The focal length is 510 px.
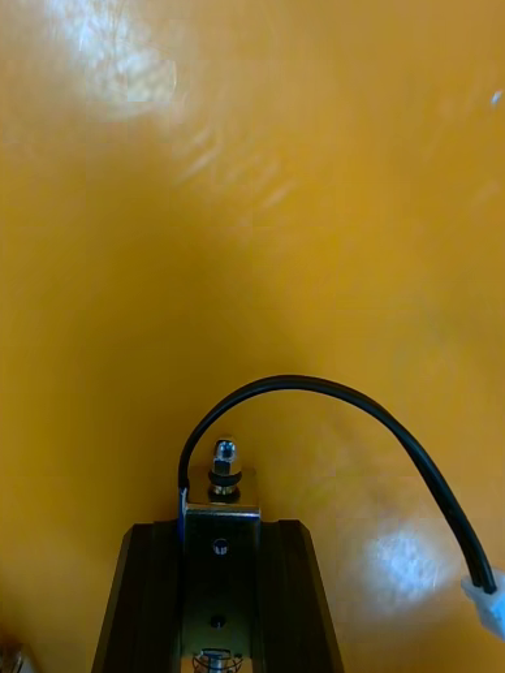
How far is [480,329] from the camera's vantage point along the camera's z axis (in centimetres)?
11.1

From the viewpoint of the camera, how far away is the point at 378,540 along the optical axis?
0.394ft

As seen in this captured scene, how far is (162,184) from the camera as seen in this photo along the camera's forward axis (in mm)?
92

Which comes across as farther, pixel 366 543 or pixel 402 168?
pixel 366 543

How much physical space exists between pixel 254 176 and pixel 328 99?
2.0 centimetres

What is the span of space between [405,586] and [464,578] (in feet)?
0.04

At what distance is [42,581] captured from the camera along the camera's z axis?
0.354 ft

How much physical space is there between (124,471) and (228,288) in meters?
0.04

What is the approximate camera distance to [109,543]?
4.26 inches

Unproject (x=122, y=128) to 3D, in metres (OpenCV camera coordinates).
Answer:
(-0.023, -0.037, 0.088)

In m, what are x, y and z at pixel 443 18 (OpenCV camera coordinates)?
(0.036, -0.060, 0.094)

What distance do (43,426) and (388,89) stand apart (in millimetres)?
93

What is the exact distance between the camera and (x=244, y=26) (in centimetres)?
8.7

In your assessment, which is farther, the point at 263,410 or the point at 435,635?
the point at 435,635

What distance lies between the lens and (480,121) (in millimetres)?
100

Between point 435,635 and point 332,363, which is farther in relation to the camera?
point 435,635

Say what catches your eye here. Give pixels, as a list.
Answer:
- small white plug (491, 604)
- black cable (354, 397)

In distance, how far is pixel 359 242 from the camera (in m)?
0.10
